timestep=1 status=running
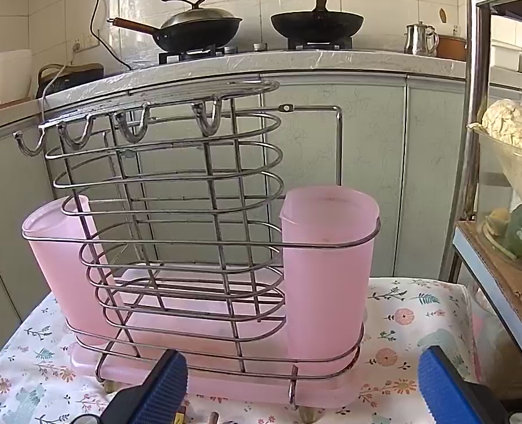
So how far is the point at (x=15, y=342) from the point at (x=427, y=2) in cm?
165.9cm
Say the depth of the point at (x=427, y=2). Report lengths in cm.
117.5cm
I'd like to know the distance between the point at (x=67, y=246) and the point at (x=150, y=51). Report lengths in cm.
144.9cm
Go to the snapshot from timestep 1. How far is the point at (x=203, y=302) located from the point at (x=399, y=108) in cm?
78.0cm
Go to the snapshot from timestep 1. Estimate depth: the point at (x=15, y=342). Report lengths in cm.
32.9cm
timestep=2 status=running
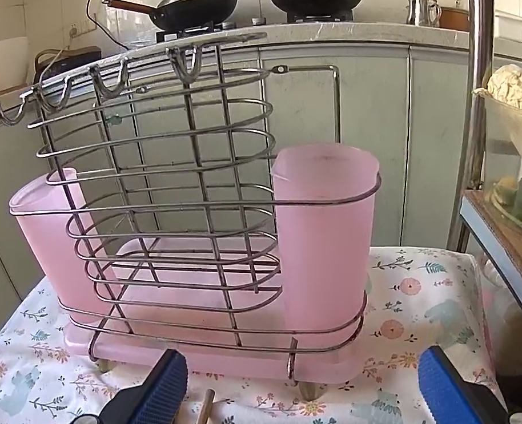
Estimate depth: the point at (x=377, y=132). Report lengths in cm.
90.5cm
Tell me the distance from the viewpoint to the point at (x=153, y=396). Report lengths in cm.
8.6cm
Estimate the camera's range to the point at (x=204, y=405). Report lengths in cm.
22.6cm
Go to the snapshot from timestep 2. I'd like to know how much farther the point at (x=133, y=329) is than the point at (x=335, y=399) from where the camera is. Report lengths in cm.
4.0cm
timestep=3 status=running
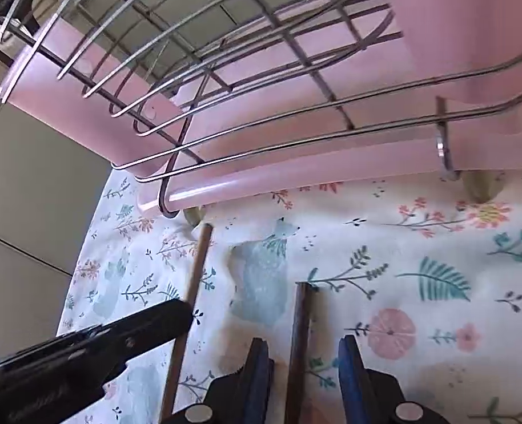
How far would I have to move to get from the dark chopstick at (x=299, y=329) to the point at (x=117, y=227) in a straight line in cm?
22.8cm
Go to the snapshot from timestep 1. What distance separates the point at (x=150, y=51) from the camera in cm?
142.2cm
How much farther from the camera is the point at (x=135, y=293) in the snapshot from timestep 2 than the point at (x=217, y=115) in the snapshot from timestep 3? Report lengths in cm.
8.0cm
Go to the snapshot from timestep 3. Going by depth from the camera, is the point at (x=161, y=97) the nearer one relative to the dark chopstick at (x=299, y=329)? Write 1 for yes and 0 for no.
0
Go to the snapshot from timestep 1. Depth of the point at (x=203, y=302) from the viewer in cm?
33.0cm
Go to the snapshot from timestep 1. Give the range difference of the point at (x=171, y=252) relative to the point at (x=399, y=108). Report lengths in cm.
27.2cm
